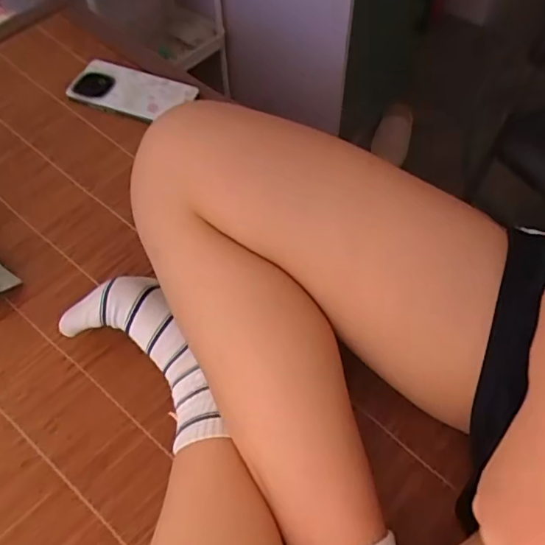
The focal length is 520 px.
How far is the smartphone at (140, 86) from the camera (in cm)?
69.5
